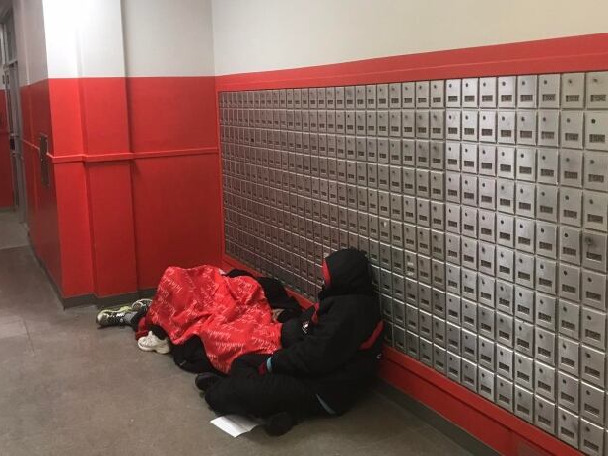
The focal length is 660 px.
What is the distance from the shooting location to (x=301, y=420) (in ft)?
9.07

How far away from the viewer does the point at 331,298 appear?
2.83m

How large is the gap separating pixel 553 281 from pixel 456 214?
0.48 m

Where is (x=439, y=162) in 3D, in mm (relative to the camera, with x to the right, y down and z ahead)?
(500, -243, 2462)

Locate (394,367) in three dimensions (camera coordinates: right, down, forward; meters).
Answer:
(0.39, 0.61, 2.89)

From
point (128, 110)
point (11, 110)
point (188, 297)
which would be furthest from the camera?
point (11, 110)

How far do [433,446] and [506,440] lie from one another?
12.7 inches

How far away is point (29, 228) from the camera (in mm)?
5993

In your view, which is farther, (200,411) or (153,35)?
(153,35)

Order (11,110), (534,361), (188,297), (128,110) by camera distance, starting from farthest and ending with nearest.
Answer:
(11,110), (128,110), (188,297), (534,361)

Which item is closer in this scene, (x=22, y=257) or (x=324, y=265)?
(x=324, y=265)

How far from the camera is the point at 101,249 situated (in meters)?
4.24

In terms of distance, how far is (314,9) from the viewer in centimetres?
322

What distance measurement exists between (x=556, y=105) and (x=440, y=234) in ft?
2.33

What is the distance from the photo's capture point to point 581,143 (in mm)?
1894

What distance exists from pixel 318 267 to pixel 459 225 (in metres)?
1.15

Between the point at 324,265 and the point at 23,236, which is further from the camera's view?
the point at 23,236

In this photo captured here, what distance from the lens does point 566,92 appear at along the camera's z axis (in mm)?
1915

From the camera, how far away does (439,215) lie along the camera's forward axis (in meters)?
2.51

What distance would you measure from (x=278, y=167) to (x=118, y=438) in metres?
1.71

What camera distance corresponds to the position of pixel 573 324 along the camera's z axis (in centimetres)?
199

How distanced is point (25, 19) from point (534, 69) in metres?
4.14

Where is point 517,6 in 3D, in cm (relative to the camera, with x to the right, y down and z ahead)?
(66, -69, 208)
